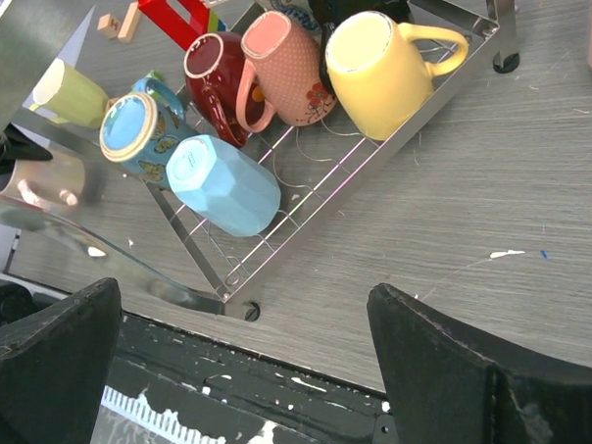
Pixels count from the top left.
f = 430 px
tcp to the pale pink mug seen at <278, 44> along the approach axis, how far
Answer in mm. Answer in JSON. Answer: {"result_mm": 307}
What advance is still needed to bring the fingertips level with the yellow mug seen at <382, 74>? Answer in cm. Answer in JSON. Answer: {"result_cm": 23.9}
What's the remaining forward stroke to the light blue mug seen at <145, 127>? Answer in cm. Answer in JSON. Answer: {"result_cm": 29.4}
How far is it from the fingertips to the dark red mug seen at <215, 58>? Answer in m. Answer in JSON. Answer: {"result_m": 0.383}
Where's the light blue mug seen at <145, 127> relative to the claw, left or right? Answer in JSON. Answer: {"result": "left"}
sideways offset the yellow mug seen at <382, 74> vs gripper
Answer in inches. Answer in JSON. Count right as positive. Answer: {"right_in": 4.3}
